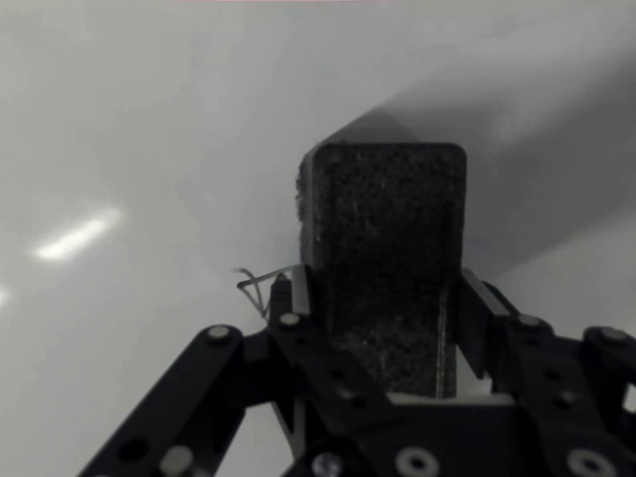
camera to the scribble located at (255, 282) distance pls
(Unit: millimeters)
200 millimeters
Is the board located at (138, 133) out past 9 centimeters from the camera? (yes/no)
yes
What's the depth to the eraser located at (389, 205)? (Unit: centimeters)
14.9 centimeters
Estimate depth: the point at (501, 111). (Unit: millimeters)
188 millimeters
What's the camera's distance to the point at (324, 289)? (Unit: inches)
6.0 inches
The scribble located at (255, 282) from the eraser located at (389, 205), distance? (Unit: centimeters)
7.8 centimeters
